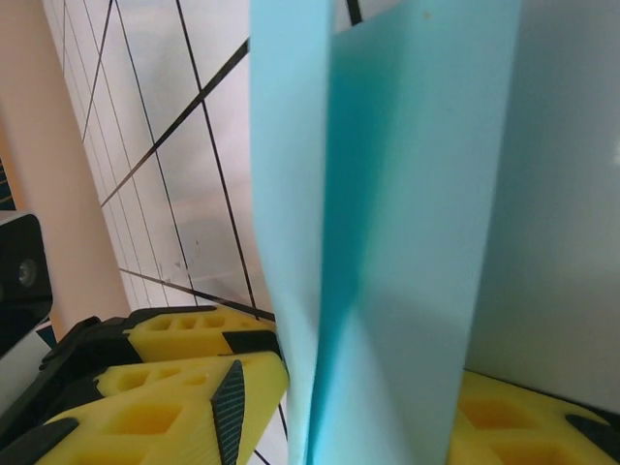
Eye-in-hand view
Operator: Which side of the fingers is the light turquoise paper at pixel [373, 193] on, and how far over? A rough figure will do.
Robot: right: 0.01m
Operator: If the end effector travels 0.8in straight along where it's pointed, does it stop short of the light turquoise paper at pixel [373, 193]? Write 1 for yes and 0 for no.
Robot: 0
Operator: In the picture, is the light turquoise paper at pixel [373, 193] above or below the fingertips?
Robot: above
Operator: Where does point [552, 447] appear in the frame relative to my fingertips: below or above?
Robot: below
